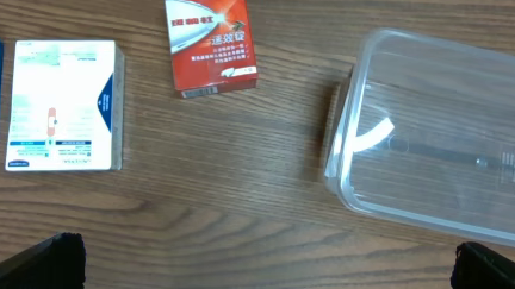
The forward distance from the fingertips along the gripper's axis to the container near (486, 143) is 25.4 cm.
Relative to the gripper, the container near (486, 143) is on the right.
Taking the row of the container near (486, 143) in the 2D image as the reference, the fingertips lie below it.
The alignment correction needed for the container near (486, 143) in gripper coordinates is 21.3 cm right and 11.3 cm down.
